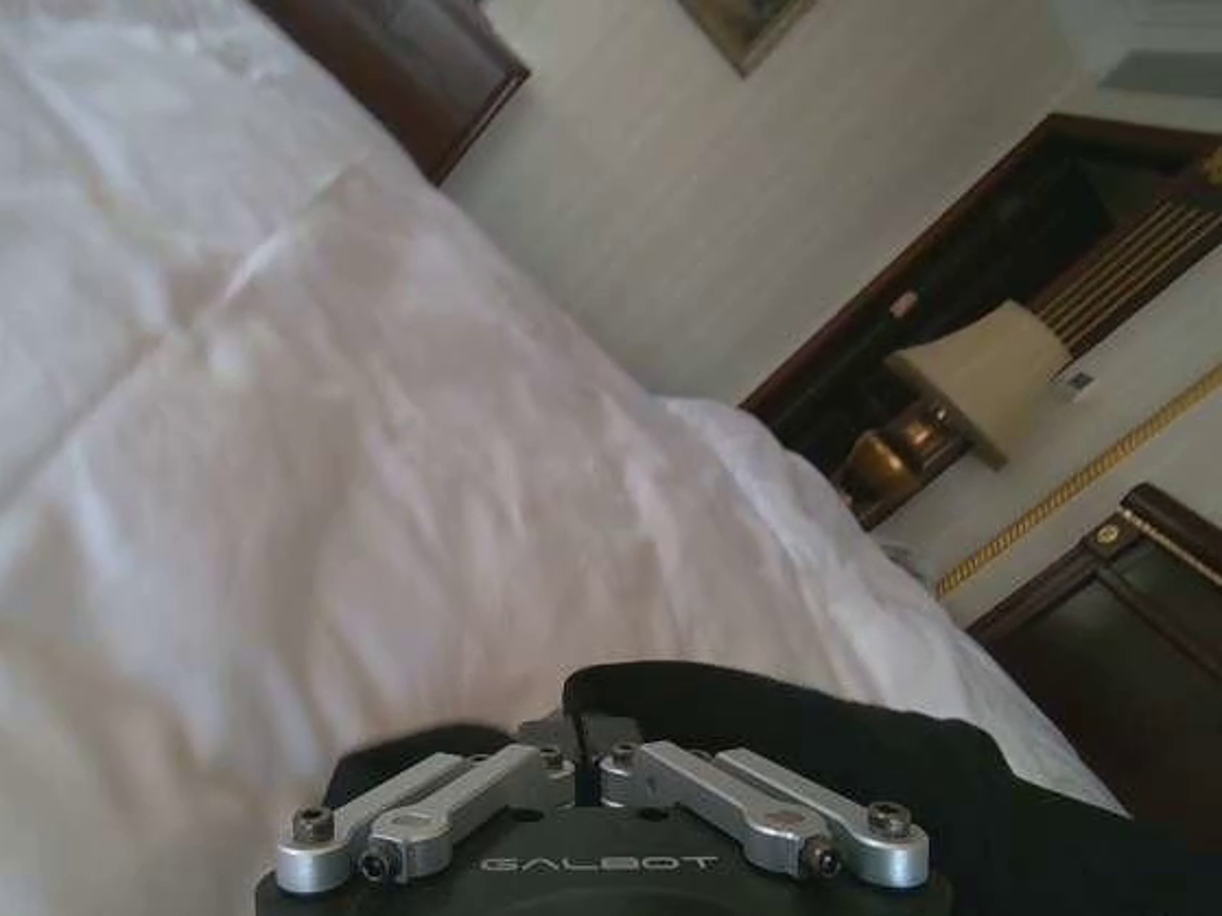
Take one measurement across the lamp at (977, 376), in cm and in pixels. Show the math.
Actual size ≈ 33.5 cm
Endpoints: (945, 411), (1035, 316)
Size in pixels = √((1035 − 945)² + (411 − 316)²) = 131 px
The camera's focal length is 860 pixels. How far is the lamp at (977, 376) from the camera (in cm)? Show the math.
Distance = focal length × actual size / size in pixels = 860 × 33.5 / 131 = 219.9 cm
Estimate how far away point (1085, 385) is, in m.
2.29
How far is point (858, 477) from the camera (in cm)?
239.1
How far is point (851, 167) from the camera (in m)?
3.17
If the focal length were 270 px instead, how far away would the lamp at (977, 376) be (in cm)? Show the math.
Distance = focal length × actual size / size in pixels = 270 × 33.5 / 131 = 69.0 cm
